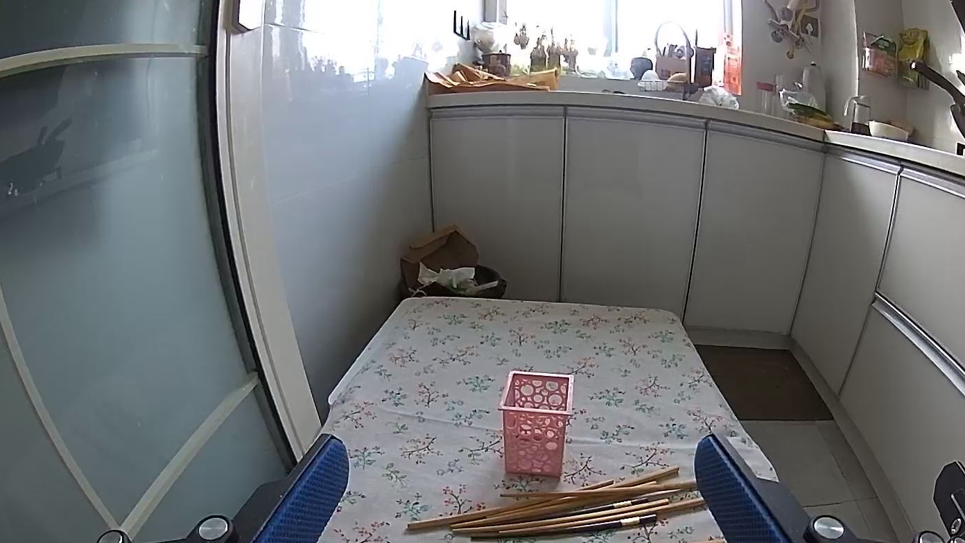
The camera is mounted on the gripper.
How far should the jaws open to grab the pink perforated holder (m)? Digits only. 0.062
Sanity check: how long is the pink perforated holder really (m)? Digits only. 0.111
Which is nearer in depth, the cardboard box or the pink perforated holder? pink perforated holder
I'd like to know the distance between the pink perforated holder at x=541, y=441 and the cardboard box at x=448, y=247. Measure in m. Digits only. 0.777
